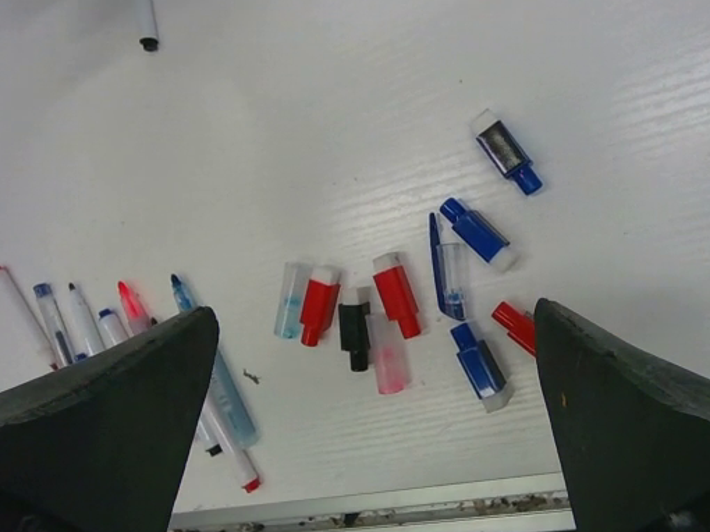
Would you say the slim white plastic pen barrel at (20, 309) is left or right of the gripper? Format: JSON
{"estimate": "left"}
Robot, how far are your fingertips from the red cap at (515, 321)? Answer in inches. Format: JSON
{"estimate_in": 4.1}
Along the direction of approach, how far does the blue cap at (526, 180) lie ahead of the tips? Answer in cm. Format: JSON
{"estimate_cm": 8.9}
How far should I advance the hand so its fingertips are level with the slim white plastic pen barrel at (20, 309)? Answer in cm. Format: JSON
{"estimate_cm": 12.7}
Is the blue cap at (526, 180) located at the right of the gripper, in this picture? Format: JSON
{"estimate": true}
